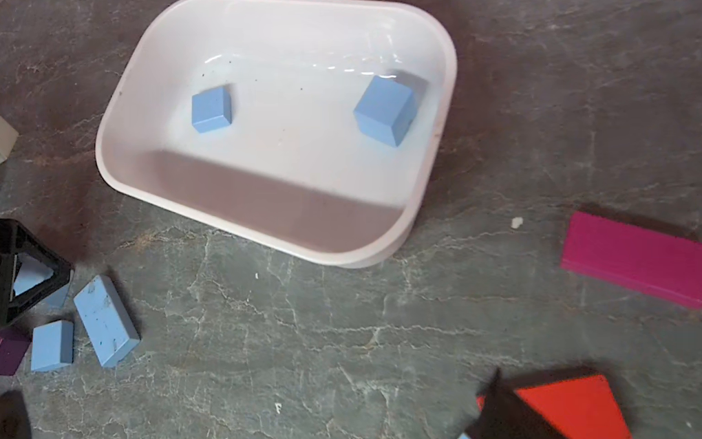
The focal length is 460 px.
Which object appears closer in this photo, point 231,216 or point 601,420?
point 601,420

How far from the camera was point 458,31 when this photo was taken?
0.359 meters

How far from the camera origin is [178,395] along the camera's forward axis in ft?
1.049

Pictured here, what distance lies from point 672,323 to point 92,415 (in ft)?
1.184

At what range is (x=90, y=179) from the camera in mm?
391

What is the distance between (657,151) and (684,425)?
13.4 centimetres

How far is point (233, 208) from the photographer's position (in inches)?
13.70

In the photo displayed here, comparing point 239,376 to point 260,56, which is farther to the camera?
point 260,56

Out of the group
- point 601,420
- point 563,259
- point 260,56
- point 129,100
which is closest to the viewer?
point 601,420

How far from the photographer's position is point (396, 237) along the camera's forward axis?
256 mm

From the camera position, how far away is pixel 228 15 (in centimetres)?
34.8

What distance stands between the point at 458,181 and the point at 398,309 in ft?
0.285

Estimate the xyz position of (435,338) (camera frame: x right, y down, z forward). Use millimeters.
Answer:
(45, 64, 302)

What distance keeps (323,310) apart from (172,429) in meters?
0.128

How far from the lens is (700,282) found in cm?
27.5

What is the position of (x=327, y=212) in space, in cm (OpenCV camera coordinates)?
(-1.9, -0.5, 33.3)

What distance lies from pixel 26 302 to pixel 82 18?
1.089ft

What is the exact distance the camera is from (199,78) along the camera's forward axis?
0.392 m

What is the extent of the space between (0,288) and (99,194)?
14.1 cm

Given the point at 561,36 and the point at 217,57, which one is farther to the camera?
the point at 217,57

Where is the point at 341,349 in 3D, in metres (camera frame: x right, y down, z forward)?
(-0.010, 0.075, 0.309)

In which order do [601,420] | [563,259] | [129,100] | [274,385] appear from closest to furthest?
[601,420], [563,259], [274,385], [129,100]

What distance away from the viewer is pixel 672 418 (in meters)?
0.275
